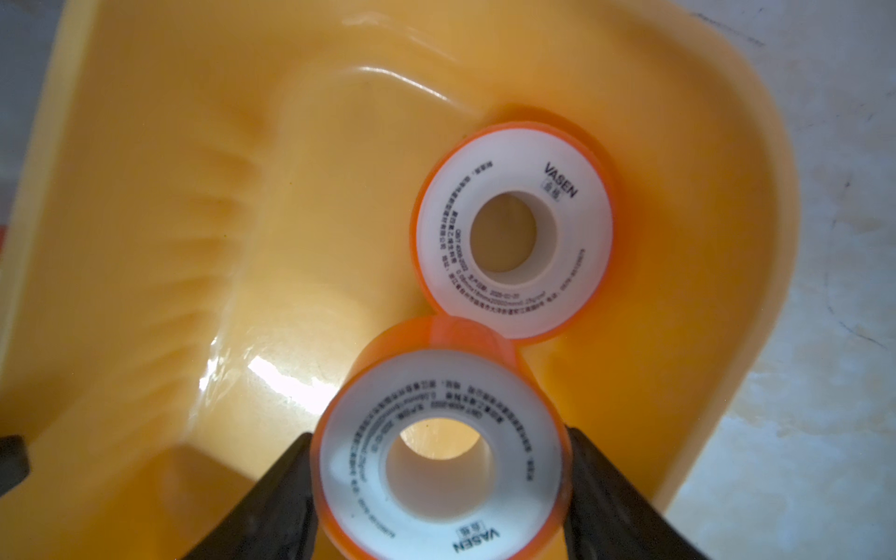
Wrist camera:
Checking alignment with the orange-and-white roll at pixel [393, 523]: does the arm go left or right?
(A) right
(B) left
B
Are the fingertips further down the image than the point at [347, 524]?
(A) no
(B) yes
A
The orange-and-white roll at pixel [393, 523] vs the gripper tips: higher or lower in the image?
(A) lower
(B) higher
A
